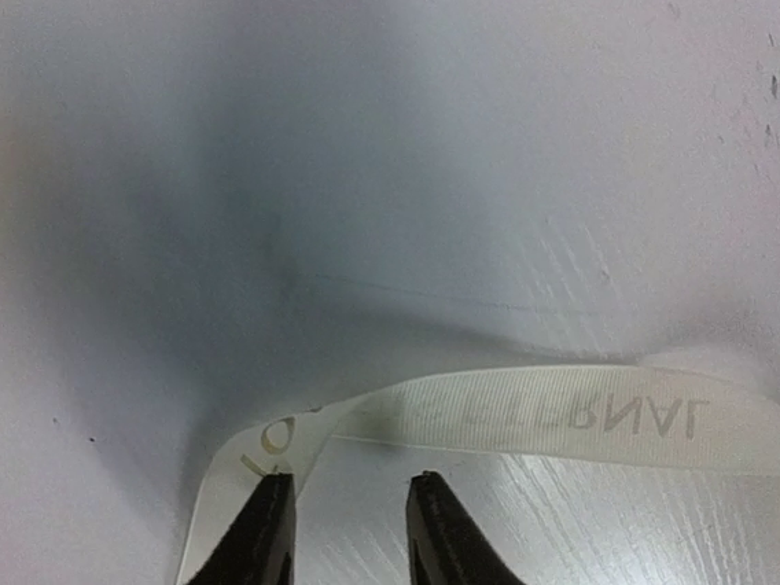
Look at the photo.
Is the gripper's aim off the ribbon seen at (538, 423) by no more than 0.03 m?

Nope.

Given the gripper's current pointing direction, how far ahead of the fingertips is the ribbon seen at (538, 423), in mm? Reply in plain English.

The gripper's remaining advance to be level with the ribbon seen at (538, 423) is 10 mm.

